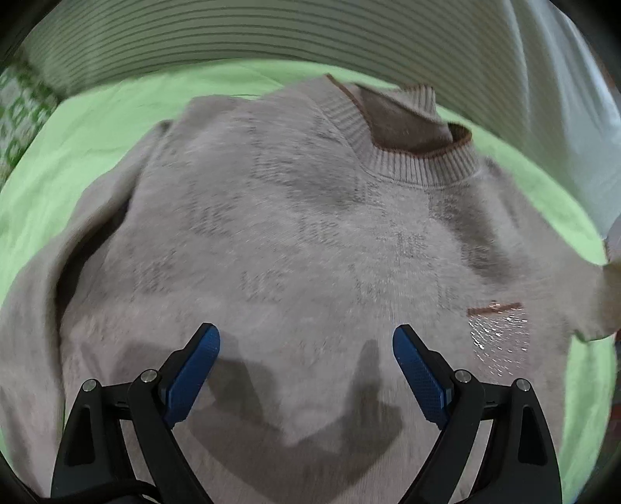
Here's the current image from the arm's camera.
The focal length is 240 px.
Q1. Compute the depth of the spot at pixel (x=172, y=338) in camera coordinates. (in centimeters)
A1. It's about 9.8 centimeters away.

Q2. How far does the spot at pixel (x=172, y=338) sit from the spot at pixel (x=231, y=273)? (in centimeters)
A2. Around 4.5 centimeters.

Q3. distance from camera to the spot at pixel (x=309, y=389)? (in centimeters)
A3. About 10.6 centimeters from the camera.

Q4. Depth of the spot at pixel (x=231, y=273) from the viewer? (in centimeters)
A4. About 11.4 centimeters.

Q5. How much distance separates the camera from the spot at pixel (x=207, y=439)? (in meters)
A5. 0.085 meters.

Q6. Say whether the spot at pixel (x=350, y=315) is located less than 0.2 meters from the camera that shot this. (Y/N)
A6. Y.

